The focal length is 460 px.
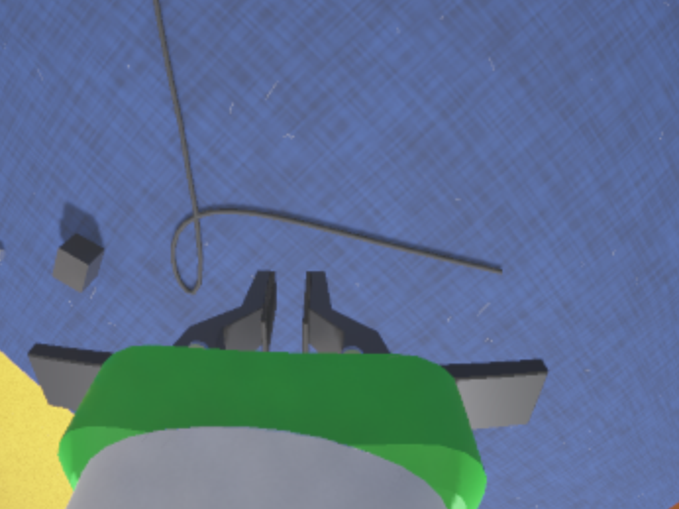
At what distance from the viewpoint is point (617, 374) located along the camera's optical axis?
0.332 metres

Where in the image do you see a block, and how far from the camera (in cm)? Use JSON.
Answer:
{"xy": [77, 262], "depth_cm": 26.3}

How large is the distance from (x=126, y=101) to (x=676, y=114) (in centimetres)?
35.5

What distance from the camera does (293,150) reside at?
0.257 metres

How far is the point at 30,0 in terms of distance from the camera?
21.1 cm

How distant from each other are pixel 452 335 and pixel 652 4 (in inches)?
10.27

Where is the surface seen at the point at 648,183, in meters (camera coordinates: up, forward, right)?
(0.045, 0.261, 0.212)

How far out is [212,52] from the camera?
23.2cm

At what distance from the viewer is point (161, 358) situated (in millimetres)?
86

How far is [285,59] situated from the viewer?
23.4 cm

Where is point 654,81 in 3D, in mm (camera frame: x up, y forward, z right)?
(107, 231, 205)

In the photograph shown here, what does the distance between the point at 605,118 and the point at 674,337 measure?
211 millimetres

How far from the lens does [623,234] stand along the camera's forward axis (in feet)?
0.910

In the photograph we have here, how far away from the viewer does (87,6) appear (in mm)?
216
